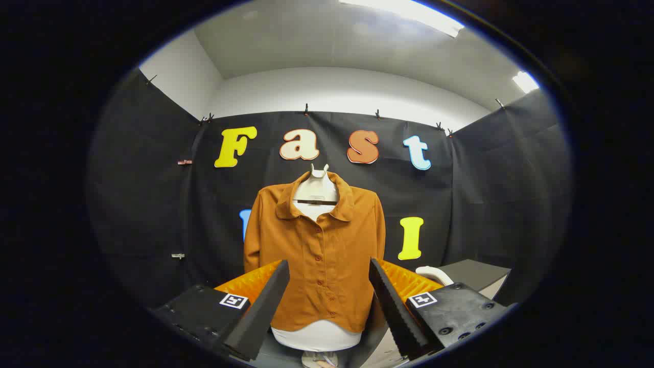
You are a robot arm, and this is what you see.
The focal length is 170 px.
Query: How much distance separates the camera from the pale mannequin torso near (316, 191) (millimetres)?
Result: approx. 513 mm
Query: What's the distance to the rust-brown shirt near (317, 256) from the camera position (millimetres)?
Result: approx. 445 mm
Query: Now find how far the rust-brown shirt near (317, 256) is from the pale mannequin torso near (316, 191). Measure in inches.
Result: approx. 8.7 in
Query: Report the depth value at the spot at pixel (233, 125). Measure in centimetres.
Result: approx. 98.8 cm
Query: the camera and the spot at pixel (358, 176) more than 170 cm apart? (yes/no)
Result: no
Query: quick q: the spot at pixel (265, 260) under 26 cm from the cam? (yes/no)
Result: no
